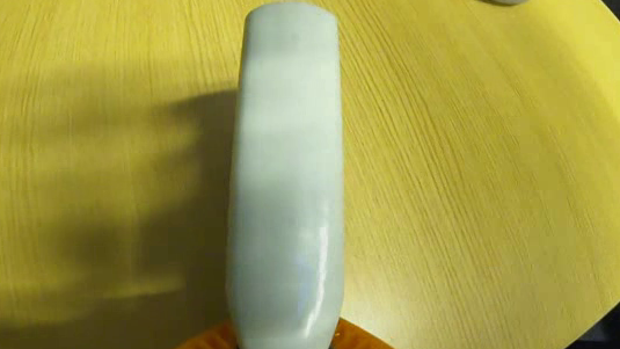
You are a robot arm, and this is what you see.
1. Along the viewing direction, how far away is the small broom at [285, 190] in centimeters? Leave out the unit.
10.6
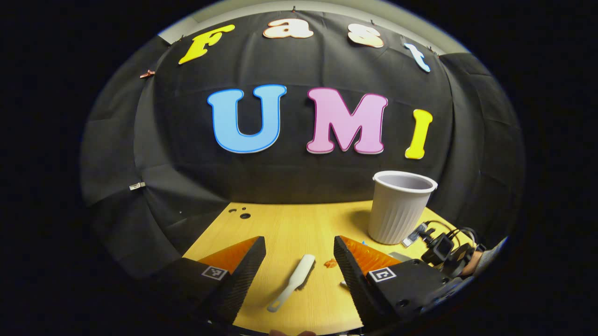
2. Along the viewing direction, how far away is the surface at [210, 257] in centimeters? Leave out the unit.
9.0
